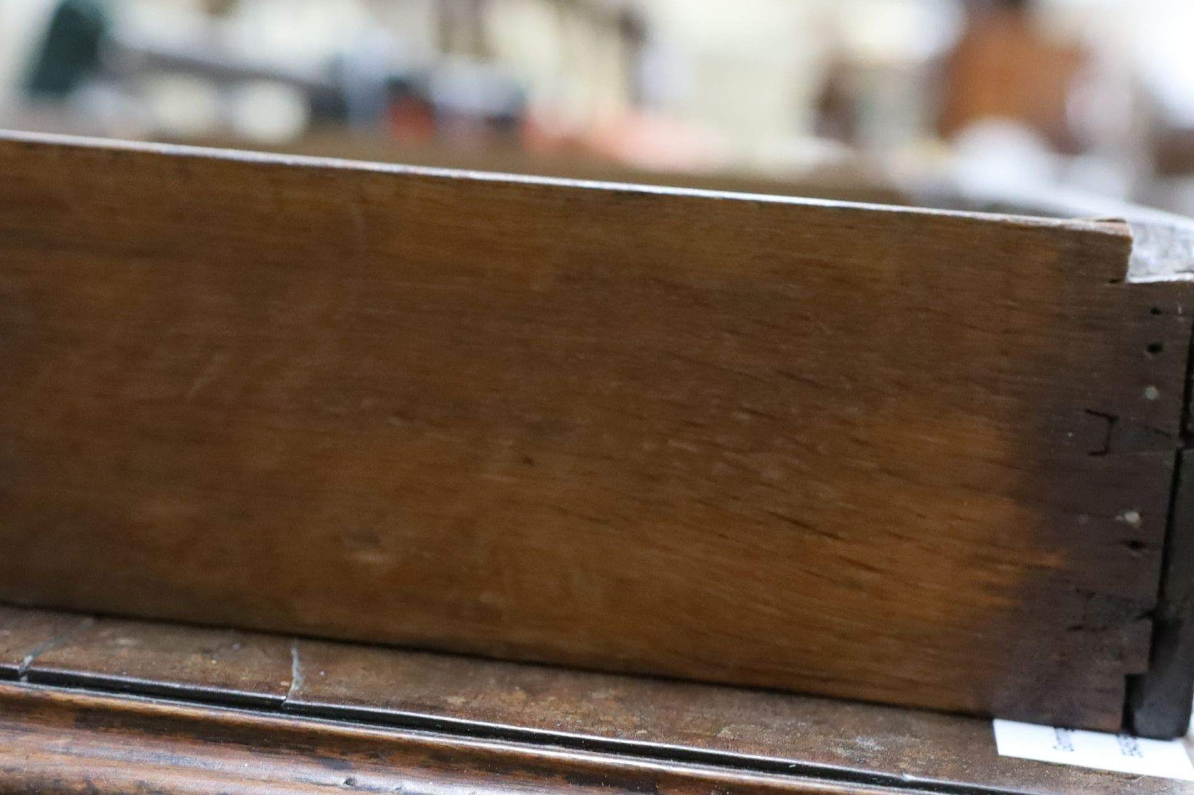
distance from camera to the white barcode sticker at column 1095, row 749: 0.401 m
